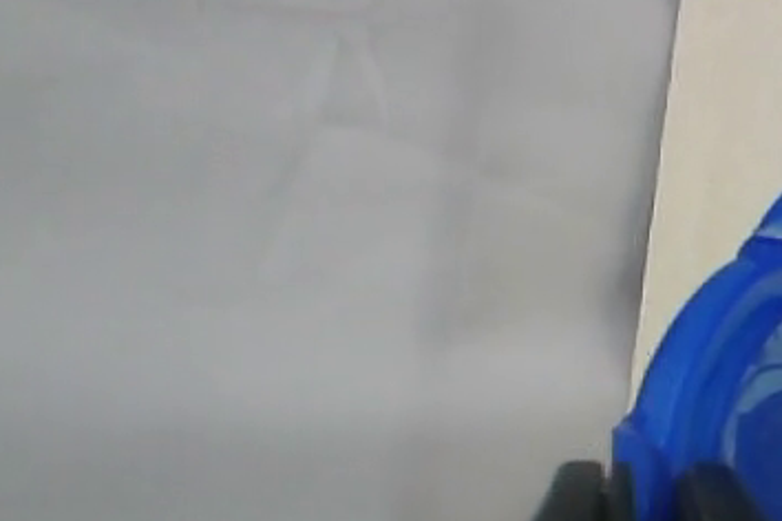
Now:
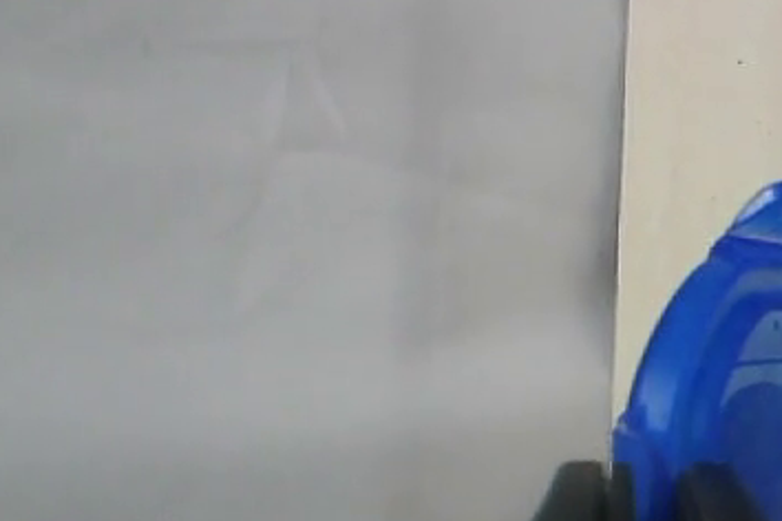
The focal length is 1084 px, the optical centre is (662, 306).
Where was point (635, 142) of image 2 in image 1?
[673, 152]
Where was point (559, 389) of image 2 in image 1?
[575, 395]
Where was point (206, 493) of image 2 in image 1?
[211, 467]
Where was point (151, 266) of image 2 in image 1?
[179, 227]
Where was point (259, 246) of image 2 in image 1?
[290, 218]
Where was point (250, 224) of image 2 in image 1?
[283, 195]
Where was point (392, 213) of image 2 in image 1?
[425, 199]
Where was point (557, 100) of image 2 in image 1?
[599, 103]
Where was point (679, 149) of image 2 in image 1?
[720, 161]
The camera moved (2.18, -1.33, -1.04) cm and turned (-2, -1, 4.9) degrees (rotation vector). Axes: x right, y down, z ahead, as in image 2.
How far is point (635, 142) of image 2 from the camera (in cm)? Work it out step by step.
Same point in image 1: (673, 152)
Lens distortion: small
Corrected for the turn = (673, 152) rotated by (2, 1, -4.9) degrees = (677, 112)
Disparity in x = 677 - 635 = 42 px
Pixels from centre = 677 - 662 = 15 px
Depth = (focal length × move right - pixels from centre × move ahead) / disparity = (1084 × 2.18 - 15 × (-1.04)) / 42 = (2363.12 - (-15.6)) / 42 = 2378.72 / 42 = 56.6 cm
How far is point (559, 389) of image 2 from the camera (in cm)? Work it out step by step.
Same point in image 1: (575, 395)
Lens distortion: small
Corrected for the turn = (575, 395) rotated by (2, 1, -4.9) degrees = (600, 363)
Disparity in x = 600 - 559 = 41 px
Pixels from centre = 600 - 662 = -62 px
Depth = (focal length × move right - pixels from centre × move ahead) / disparity = (1084 × 2.18 - (-62) × (-1.04)) / 41 = (2363.12 - 64.48) / 41 = 2298.64 / 41 = 56.1 cm
